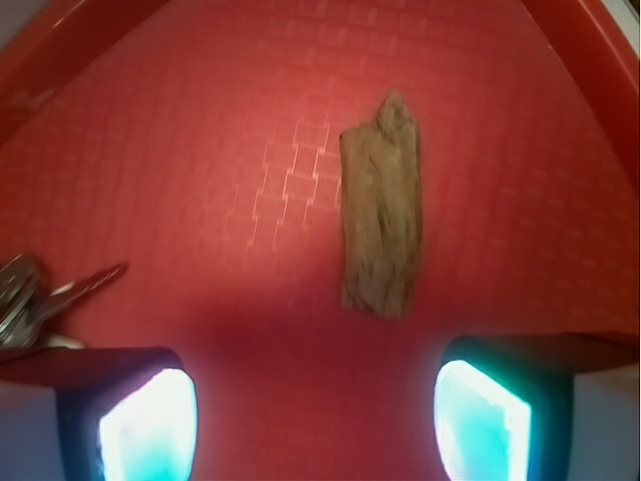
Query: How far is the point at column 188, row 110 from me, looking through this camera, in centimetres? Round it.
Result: The point at column 188, row 110 sits about 10 centimetres away.
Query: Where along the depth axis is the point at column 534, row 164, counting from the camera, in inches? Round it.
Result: Its depth is about 4 inches.
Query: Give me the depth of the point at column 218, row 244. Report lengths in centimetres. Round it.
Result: That's 11 centimetres.
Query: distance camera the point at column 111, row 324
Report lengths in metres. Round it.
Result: It's 0.11 metres away.
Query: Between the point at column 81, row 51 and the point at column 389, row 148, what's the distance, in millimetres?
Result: It's about 106 millimetres.
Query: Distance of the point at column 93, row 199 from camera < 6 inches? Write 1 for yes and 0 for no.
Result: 1
